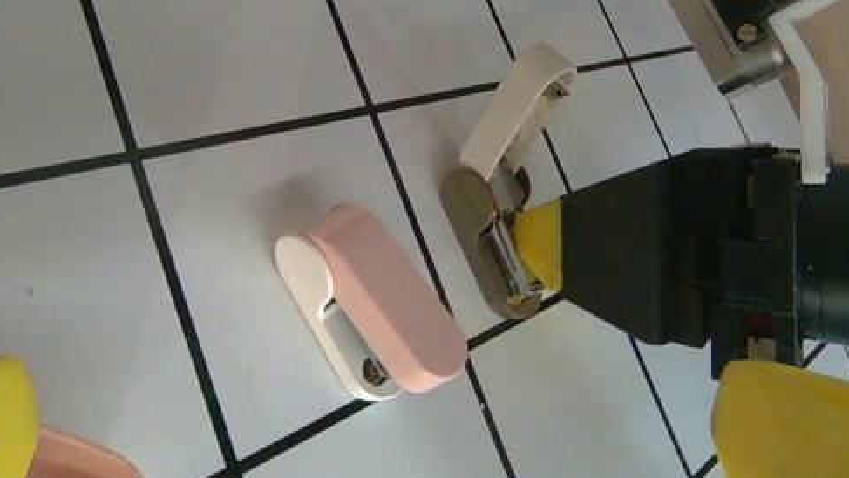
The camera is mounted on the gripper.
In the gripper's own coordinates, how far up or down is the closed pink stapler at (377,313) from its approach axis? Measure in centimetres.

down 6.6 cm

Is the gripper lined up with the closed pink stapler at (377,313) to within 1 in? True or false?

false

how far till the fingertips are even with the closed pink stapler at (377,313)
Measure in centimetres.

9.4 cm

